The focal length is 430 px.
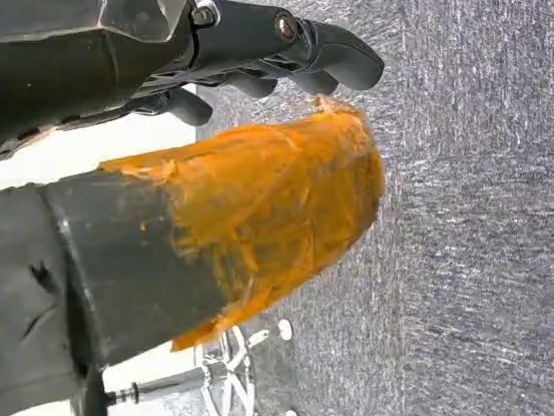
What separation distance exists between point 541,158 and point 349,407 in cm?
51.1

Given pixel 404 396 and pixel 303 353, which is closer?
pixel 404 396

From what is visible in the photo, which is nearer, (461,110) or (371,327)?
(461,110)

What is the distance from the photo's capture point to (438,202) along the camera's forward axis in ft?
1.911

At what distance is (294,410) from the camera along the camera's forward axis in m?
0.878

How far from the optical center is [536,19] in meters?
0.473

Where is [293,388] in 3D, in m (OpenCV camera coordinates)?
(0.032, 0.371, 0.877)

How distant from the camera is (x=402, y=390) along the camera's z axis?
2.127 feet

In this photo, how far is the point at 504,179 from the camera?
1.677 ft

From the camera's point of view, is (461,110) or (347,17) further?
(347,17)

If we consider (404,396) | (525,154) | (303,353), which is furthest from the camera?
(303,353)

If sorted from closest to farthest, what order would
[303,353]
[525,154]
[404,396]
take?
[525,154] → [404,396] → [303,353]

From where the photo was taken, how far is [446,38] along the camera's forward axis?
1.831 ft

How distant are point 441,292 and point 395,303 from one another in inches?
3.30

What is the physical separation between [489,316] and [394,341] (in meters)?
0.165

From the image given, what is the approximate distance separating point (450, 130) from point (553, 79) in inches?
5.01

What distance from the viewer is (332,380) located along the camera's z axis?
2.554 ft

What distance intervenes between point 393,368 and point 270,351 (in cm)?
34.0

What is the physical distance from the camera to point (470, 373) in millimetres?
557

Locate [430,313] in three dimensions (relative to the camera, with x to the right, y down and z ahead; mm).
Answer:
(213, 147, 602)

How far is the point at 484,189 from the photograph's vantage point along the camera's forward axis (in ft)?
1.742

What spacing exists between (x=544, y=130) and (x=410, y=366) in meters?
0.368

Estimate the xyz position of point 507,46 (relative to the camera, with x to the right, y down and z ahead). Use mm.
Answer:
(264, -185, 499)
